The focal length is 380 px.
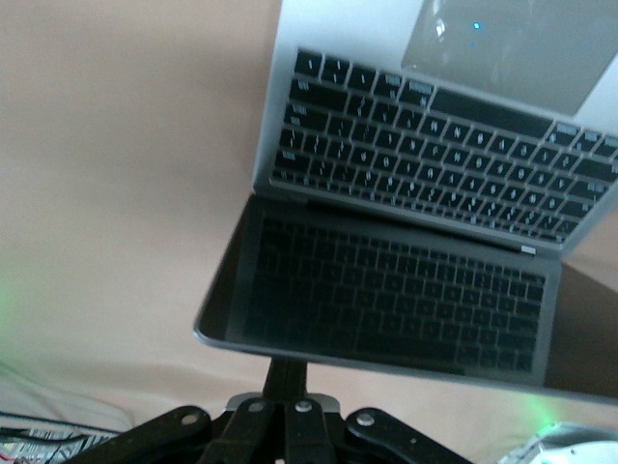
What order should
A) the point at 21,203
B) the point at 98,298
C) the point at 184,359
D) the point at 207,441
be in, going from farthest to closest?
the point at 184,359 > the point at 98,298 > the point at 21,203 > the point at 207,441

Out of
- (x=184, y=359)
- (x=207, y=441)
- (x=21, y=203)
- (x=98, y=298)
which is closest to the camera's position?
(x=207, y=441)

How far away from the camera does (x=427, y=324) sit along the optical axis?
0.810 feet

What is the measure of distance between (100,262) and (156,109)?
0.183m

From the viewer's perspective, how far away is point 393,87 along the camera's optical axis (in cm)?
26.7

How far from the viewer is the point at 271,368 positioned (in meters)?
0.147

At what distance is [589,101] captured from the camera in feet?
0.886

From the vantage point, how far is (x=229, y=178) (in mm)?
317

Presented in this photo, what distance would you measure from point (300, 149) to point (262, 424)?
0.226 metres

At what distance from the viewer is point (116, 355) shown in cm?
47.5

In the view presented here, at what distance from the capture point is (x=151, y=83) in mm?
269

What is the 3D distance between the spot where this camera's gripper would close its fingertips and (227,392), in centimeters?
40.9

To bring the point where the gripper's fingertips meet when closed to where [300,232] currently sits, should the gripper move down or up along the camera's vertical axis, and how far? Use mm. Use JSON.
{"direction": "up", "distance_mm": 65}

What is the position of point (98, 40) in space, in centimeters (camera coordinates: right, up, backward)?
(-14.5, 13.3, -25.2)

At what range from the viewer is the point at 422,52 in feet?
0.827

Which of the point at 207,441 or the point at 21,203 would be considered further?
the point at 21,203

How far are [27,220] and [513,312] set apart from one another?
0.429 m

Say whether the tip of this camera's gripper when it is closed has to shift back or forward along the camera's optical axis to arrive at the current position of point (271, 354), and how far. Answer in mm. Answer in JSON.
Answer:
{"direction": "forward", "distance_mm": 31}

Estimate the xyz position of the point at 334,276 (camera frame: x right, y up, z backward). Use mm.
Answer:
(16, -28, -262)

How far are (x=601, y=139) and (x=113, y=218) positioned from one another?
416 millimetres

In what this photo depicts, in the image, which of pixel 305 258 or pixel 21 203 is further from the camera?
pixel 21 203

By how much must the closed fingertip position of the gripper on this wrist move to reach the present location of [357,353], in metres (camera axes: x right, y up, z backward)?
(0.036, -0.004, -0.047)

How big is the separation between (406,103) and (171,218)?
0.225m

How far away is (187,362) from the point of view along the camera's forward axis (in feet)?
1.584

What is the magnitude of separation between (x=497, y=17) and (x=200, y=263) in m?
0.318

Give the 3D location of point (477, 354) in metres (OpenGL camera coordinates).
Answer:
(0.104, -0.074, -0.235)

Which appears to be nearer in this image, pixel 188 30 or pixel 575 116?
pixel 188 30
